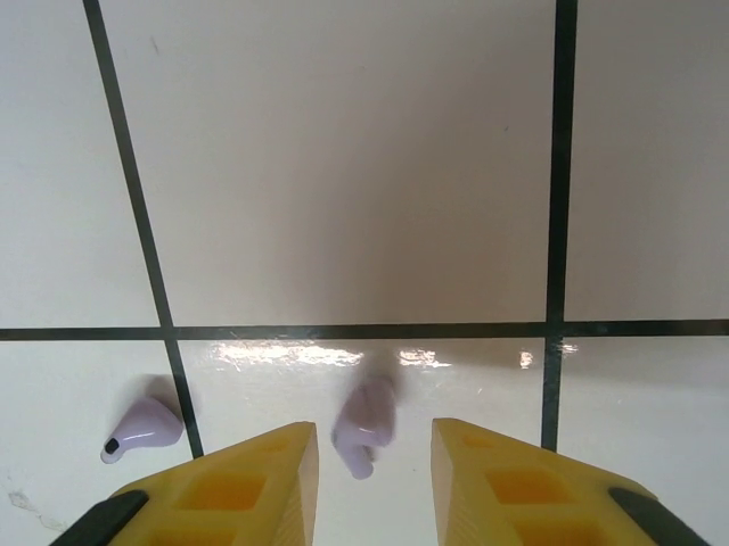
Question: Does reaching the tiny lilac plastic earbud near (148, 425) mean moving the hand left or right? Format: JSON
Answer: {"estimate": "left"}

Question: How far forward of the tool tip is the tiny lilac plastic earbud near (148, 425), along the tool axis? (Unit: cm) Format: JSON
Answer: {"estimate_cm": 2.3}

